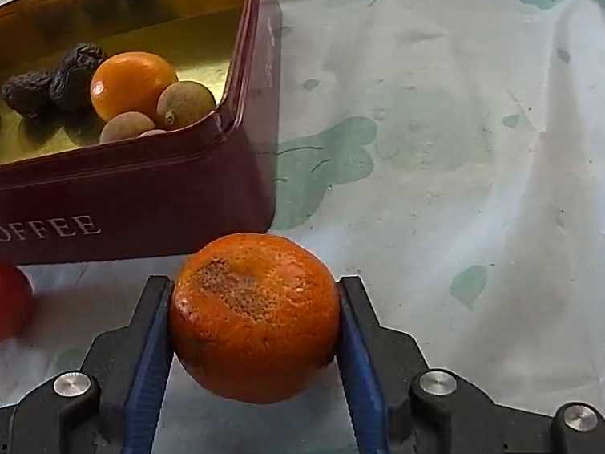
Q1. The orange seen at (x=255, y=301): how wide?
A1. roughly 3.7cm

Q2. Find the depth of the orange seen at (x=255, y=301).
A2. roughly 10.1cm

